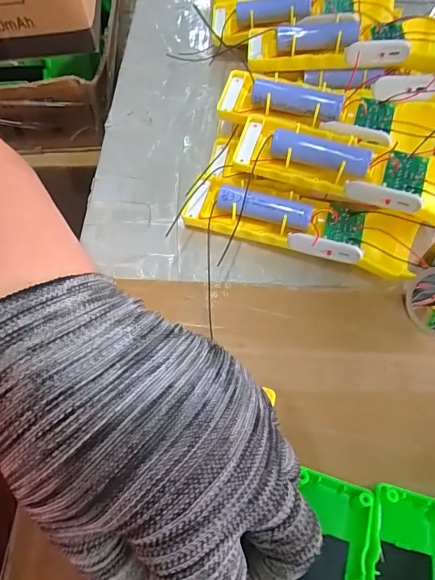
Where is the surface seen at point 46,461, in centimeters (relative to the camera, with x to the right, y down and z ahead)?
(-5.1, 5.1, 12.3)

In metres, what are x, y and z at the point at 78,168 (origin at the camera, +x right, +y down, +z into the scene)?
(-0.149, -0.130, 0.443)

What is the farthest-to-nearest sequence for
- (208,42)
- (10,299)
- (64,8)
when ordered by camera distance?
(208,42) > (64,8) > (10,299)

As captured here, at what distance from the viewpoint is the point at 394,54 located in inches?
12.77

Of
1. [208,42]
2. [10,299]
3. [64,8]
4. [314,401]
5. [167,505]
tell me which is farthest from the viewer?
[208,42]

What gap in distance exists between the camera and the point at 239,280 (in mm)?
287

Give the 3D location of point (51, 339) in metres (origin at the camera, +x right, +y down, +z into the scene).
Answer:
(-0.056, 0.017, 0.139)

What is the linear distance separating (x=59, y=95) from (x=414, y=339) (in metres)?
0.37

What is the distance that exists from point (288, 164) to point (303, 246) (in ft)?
0.19

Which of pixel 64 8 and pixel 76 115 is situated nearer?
pixel 64 8

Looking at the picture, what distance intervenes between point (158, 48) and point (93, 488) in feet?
1.35

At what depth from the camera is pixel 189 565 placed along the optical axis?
123 mm

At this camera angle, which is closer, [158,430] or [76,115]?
[158,430]

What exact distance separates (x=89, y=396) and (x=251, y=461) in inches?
2.20

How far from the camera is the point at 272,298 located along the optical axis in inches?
10.82

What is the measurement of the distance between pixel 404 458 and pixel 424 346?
0.07m

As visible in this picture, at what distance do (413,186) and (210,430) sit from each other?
0.713ft

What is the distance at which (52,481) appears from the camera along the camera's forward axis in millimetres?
123

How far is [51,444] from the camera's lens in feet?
0.41

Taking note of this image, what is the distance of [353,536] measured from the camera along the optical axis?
0.21m

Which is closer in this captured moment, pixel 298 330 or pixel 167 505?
pixel 167 505

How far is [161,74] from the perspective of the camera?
383mm

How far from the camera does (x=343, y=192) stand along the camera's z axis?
0.899 ft
